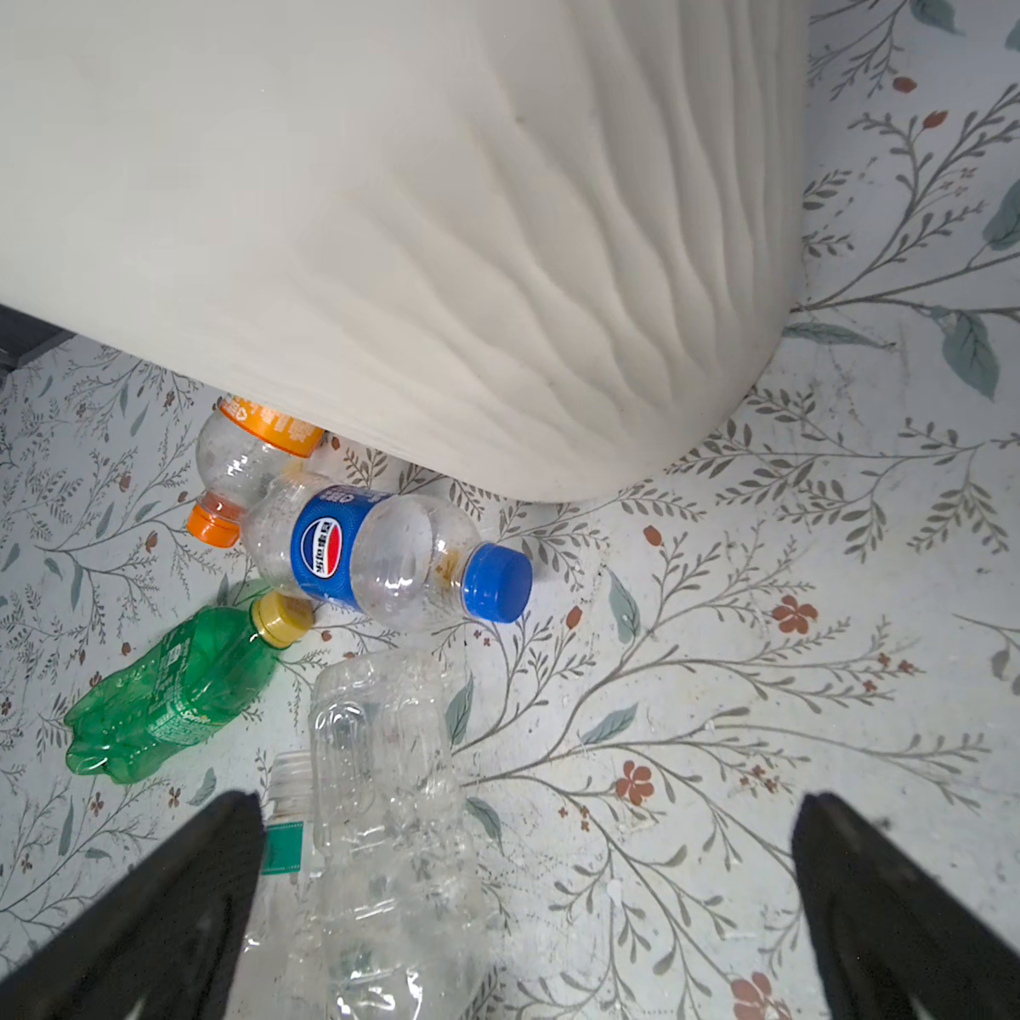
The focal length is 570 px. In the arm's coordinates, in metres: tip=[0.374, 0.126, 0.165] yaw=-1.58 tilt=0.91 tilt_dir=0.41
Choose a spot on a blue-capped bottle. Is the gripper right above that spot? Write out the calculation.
Blue-capped bottle: pixel (385, 554)
Spot straight below the gripper: (707, 759)
Offset right in the picture: about -0.117 m
Offset up in the picture: about 0.078 m
Picture right, in the arm's axes = (cos(yaw), sin(yaw)) = (cos(-1.58), sin(-1.58)) = (-0.009, -1.000)
Picture up, in the arm's axes = (-sin(yaw), cos(yaw)) = (1.000, -0.009)
Move = offset right * picture right + offset up * picture up = -0.117 * (-0.009, -1.000) + 0.078 * (1.000, -0.009) = (0.079, 0.116) m
Target = tip + move = (0.374, 0.126) + (0.079, 0.116) = (0.453, 0.242) m
Length of the move = sqrt(0.079^2 + 0.116^2) = 0.140 m
Lined up (within 0.02 m)? 0.140 >= 0.02, so no
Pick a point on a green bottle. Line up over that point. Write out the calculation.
Green bottle: pixel (164, 703)
Spot straight below the gripper: (707, 759)
Offset right in the picture: about -0.279 m
Offset up in the picture: about 0.022 m
Picture right, in the arm's axes = (cos(yaw), sin(yaw)) = (cos(-1.58), sin(-1.58)) = (-0.009, -1.000)
Picture up, in the arm's axes = (-sin(yaw), cos(yaw)) = (1.000, -0.009)
Move = offset right * picture right + offset up * picture up = -0.279 * (-0.009, -1.000) + 0.022 * (1.000, -0.009) = (0.025, 0.279) m
Target = tip + move = (0.374, 0.126) + (0.025, 0.279) = (0.399, 0.405) m
Length of the move = sqrt(0.025^2 + 0.279^2) = 0.280 m
Lined up before the move (within 0.02 m)? 0.280 >= 0.02, so no
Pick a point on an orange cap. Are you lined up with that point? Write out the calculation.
Orange cap: pixel (215, 529)
Spot straight below the gripper: (707, 759)
Offset right in the picture: about -0.266 m
Offset up in the picture: about 0.115 m
Picture right, in the arm's axes = (cos(yaw), sin(yaw)) = (cos(-1.58), sin(-1.58)) = (-0.009, -1.000)
Picture up, in the arm's axes = (-sin(yaw), cos(yaw)) = (1.000, -0.009)
Move = offset right * picture right + offset up * picture up = -0.266 * (-0.009, -1.000) + 0.115 * (1.000, -0.009) = (0.117, 0.265) m
Target = tip + move = (0.374, 0.126) + (0.117, 0.265) = (0.491, 0.391) m
Length of the move = sqrt(0.117^2 + 0.265^2) = 0.290 m
Lined up (within 0.02 m)? 0.290 >= 0.02, so no
